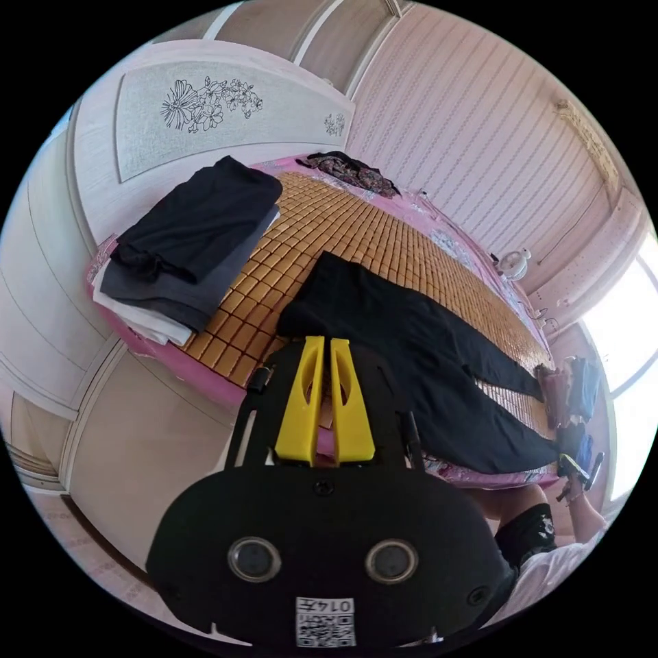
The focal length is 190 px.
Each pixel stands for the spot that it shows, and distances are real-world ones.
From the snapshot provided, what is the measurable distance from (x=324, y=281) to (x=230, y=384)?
234mm

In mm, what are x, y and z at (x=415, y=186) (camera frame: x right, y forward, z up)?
(790, 1369, 1375)

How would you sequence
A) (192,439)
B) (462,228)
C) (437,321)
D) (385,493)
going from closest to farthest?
(385,493), (437,321), (192,439), (462,228)

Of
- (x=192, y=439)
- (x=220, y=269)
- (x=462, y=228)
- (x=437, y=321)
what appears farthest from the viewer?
(x=462, y=228)

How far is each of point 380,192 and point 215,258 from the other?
100.9 centimetres

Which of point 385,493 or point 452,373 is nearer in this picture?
point 385,493

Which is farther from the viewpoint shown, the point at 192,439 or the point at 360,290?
the point at 192,439

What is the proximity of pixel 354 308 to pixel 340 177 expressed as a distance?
876 mm

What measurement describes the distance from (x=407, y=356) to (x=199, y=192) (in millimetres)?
467

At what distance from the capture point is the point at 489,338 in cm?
50.9

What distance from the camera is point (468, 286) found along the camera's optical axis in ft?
2.090

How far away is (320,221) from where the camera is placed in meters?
0.476

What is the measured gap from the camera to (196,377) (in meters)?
0.223

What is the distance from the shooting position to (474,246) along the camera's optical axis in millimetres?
1145

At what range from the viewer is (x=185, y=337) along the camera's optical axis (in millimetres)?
199

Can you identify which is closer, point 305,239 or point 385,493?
point 385,493

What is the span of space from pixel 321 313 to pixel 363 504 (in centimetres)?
27.3

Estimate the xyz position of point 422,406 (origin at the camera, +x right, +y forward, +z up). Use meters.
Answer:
(0.146, 0.275, -0.114)

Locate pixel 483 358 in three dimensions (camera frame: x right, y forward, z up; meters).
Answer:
(0.403, 0.411, -0.062)

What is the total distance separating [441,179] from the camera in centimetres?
121.2

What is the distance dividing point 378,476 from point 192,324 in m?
0.238

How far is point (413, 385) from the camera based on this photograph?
29.0 centimetres

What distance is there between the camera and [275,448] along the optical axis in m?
0.060
